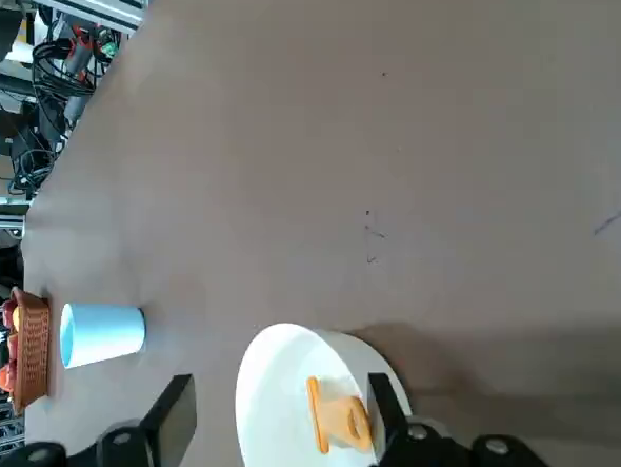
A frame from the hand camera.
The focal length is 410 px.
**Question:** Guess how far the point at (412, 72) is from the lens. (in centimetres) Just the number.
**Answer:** 22.8

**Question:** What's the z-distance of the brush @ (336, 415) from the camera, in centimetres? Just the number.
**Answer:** 22.6

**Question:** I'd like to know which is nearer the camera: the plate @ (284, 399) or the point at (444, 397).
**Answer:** point at (444, 397)

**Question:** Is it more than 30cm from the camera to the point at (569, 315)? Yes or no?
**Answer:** no

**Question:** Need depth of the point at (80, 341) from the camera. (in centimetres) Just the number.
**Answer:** 44.6

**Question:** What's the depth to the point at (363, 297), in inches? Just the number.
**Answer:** 9.7

